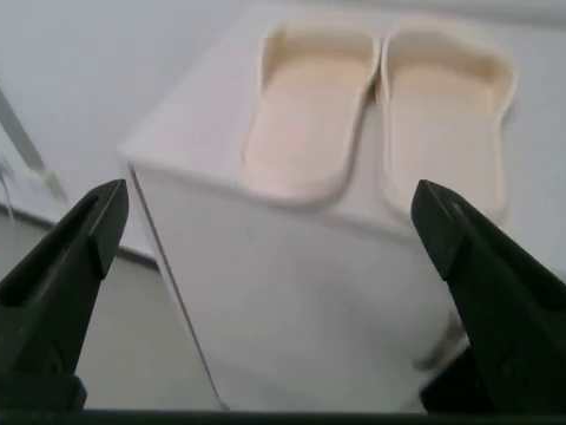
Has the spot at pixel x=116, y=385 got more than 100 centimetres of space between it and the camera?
no

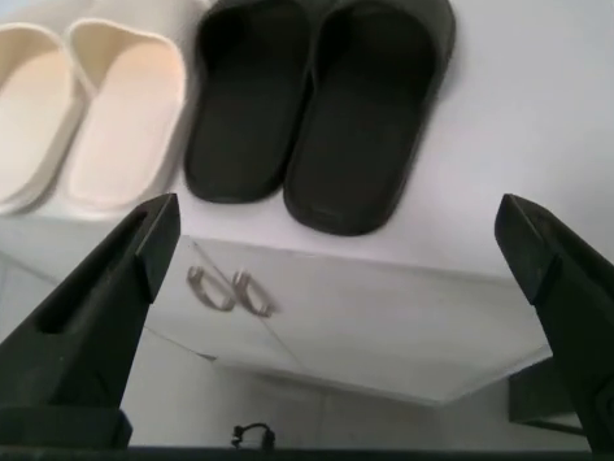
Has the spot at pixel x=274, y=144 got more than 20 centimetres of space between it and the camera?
yes

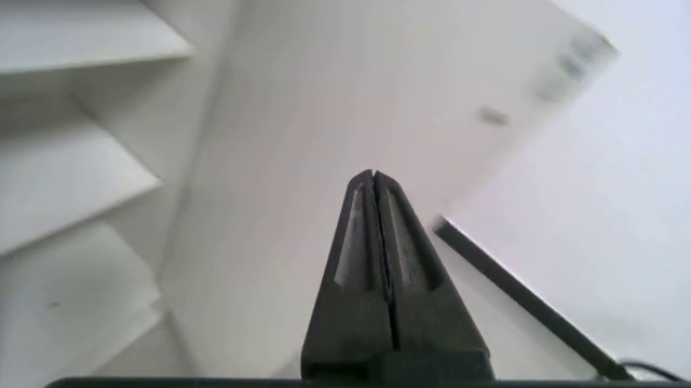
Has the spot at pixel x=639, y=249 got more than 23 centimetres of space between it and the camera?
yes

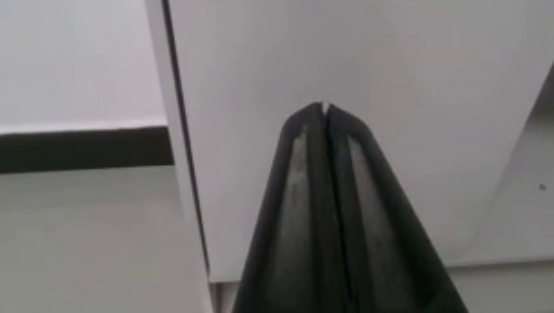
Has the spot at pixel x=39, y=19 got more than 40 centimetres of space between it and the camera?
yes

